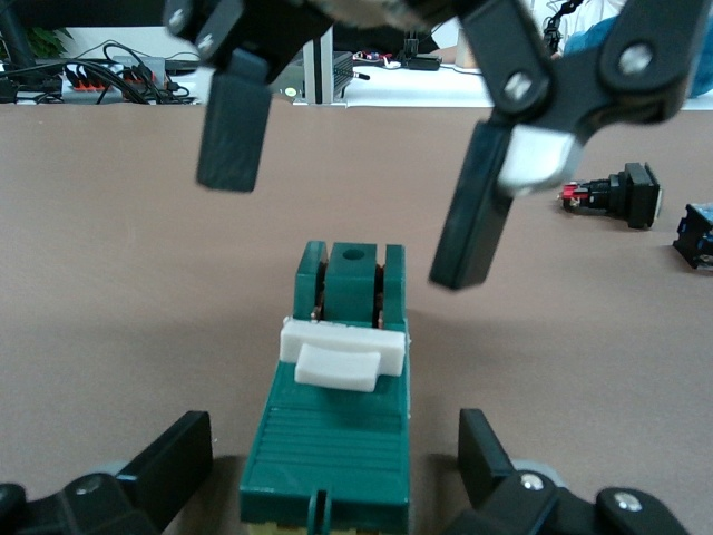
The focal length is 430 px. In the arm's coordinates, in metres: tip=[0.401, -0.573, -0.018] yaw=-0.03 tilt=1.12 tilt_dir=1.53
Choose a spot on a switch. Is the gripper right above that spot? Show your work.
Switch: pixel (334, 429)
Going straight down, the gripper lands at: (332, 435)
Offset right in the picture ≈ 0.003 m
Offset up in the picture ≈ -0.029 m
Picture right, in the arm's axes = (cos(yaw), sin(yaw)) = (cos(-0.03), sin(-0.03)) = (1.000, -0.030)
Picture up, in the arm's axes = (-sin(yaw), cos(yaw)) = (0.030, 1.000)
Move = offset right · picture right + offset up · picture up = 0.003 · (1.000, -0.030) + (-0.029) · (0.030, 1.000) = (0.002, -0.029) m
Goal = tip + move = (0.401, -0.573) + (0.002, -0.029) = (0.403, -0.602) m
Length of the move = √(0.002² + (-0.029)²) = 0.029 m
Lined up (within 0.02 m)? 0.029 ≥ 0.02, so no
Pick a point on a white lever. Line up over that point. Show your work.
White lever: pixel (339, 357)
Going straight down, the gripper lands at: (332, 435)
Offset right in the picture ≈ 0.004 m
Offset up in the picture ≈ -0.014 m (measured in the arm's xy plane; from this camera angle, the point appears above the landing spot)
Picture right, in the arm's axes = (cos(yaw), sin(yaw)) = (cos(-0.03), sin(-0.03)) = (1.000, -0.030)
Picture up, in the arm's axes = (-sin(yaw), cos(yaw)) = (0.030, 1.000)
Move = offset right · picture right + offset up · picture up = 0.004 · (1.000, -0.030) + (-0.014) · (0.030, 1.000) = (0.004, -0.014) m
Goal = tip + move = (0.401, -0.573) + (0.004, -0.014) = (0.405, -0.587) m
Length of the move = √(0.004² + (-0.014)²) = 0.015 m
Lined up before moving (within 0.02 m)? 0.015 < 0.02, so yes
